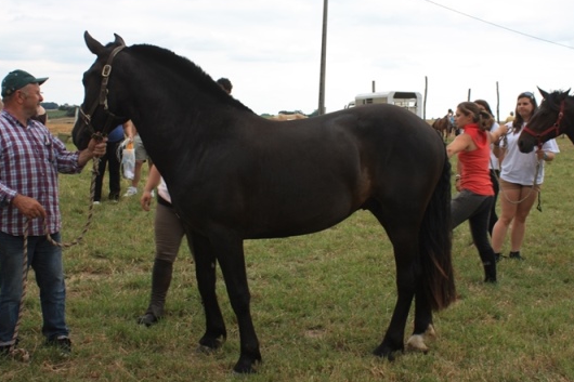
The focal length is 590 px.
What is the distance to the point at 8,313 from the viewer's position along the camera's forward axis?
4.09 meters

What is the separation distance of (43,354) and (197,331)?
1.19 meters

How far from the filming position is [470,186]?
19.9 ft

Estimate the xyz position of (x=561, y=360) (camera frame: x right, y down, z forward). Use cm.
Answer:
(191, 118, 409)

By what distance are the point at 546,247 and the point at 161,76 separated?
6071mm

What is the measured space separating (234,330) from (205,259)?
0.81m

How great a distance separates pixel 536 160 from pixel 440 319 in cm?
299

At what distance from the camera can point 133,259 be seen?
23.0ft

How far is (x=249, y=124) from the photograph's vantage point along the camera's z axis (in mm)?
4138

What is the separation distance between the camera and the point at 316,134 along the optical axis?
13.7ft

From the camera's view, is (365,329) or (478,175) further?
(478,175)

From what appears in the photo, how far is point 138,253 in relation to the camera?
281 inches

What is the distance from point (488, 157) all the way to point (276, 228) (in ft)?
9.86

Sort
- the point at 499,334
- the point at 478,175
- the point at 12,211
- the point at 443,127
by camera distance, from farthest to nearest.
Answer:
the point at 443,127 → the point at 478,175 → the point at 499,334 → the point at 12,211

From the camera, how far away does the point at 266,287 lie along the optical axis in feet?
19.8

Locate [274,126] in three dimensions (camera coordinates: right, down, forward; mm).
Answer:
(-89, -463, 4190)

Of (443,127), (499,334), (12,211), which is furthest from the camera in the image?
(443,127)

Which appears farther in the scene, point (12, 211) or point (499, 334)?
point (499, 334)

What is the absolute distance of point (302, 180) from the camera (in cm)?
406

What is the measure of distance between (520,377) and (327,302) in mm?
2073

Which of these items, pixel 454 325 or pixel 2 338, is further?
pixel 454 325

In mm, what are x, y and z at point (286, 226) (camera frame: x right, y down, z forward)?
(-4, 250, 4130)

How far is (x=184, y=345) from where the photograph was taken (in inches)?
180
